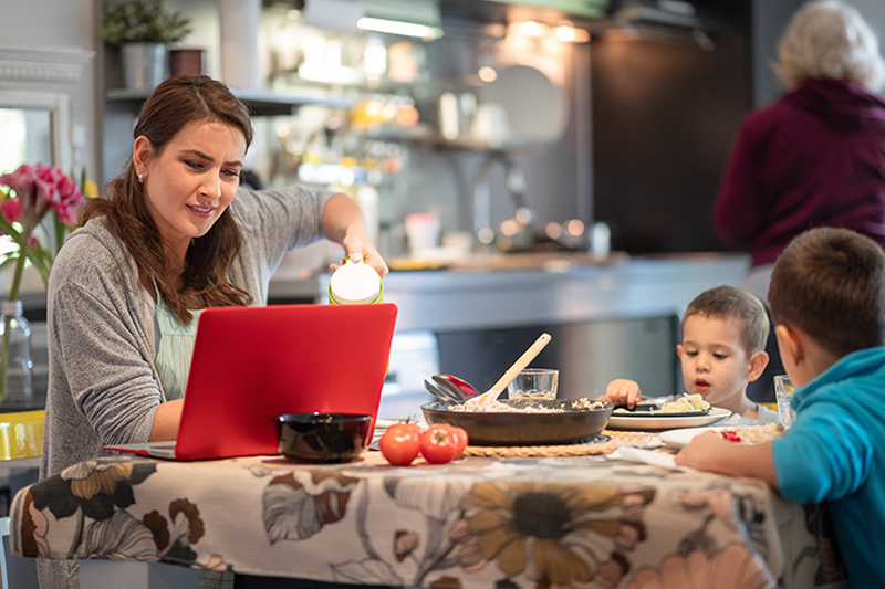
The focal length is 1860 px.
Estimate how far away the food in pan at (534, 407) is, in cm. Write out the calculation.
Endpoints: (447, 406), (605, 405)
Actual size: about 25.9 cm
Size in the image = sqrt((605 - 447)^2 + (406 - 405)^2) = 158 px
Distance from the camera = focal length * actual size / size in the image = 1860 * 25.9 / 158 = 304.9 cm
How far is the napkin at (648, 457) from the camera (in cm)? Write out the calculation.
Endpoints: (607, 455), (690, 470)
Actual size: about 12.7 cm
Size in the image = sqrt((690 - 607)^2 + (470 - 455)^2) = 84 px
Distance from the camera = focal length * actual size / size in the image = 1860 * 12.7 / 84 = 281.2 cm
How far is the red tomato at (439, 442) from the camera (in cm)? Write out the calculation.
Endpoints: (439, 424), (439, 464)
Actual size: about 6.1 cm
Size in the image = 464 - 424 = 40 px
Distance from the camera = focal length * actual size / size in the image = 1860 * 6.1 / 40 = 283.6 cm
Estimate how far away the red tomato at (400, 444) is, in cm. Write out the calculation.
Endpoints: (379, 444), (420, 444)
Actual size: about 6.2 cm
Size in the image = 420 - 379 = 41 px
Distance from the camera = focal length * actual size / size in the image = 1860 * 6.2 / 41 = 281.3 cm
